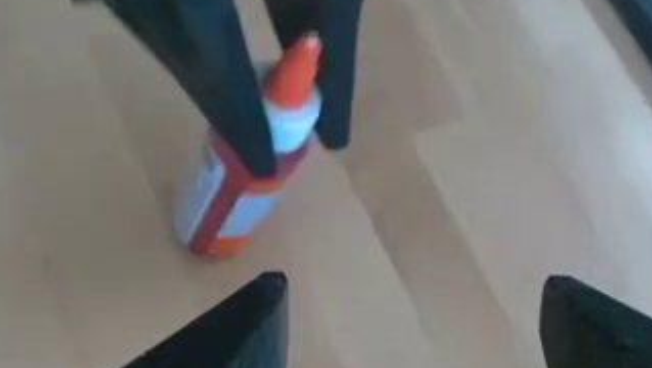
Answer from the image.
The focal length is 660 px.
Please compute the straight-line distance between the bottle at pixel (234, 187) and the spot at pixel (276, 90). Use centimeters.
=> 4.2 cm
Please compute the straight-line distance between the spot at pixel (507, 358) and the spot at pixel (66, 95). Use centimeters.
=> 23.4 cm
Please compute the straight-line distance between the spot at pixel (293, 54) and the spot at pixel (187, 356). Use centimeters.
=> 13.4 cm
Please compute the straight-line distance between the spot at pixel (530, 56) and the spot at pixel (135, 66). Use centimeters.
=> 25.1 cm
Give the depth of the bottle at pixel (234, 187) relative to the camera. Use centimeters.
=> 22.9 cm
